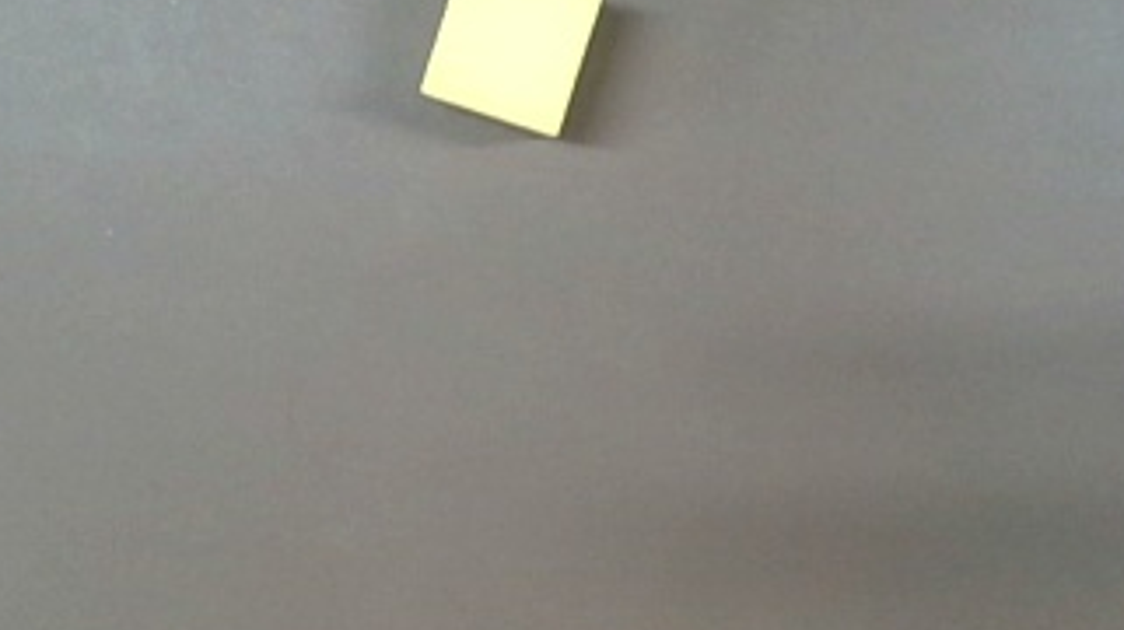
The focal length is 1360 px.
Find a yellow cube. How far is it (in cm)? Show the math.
Location: (516, 22)
Edge pixels: (441, 20), (578, 62)
Span in the image = √((578 - 441)² + (62 - 20)²) = 143 px
Actual span ≈ 5.8 cm
Distance from the camera = focal length × actual span / span in the image = 1360 × 5.8 / 143 = 55.2 cm
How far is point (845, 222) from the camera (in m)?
0.623
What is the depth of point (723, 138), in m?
0.616
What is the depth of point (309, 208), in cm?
61.6
